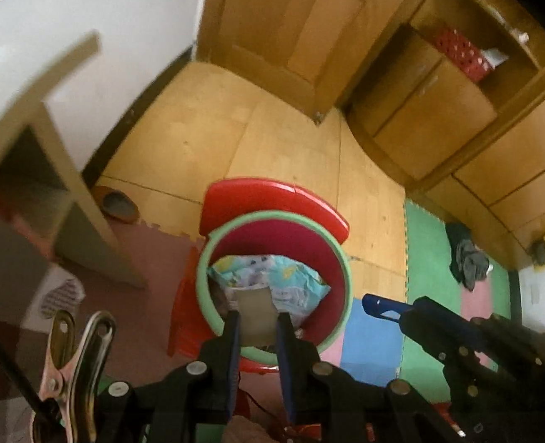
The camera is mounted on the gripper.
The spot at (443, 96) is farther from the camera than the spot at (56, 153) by 65.4 cm.
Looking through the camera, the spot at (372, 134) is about 124.7 cm away.
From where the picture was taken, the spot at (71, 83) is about 47.5 cm away.
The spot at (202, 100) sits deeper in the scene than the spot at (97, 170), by 36.0 cm.
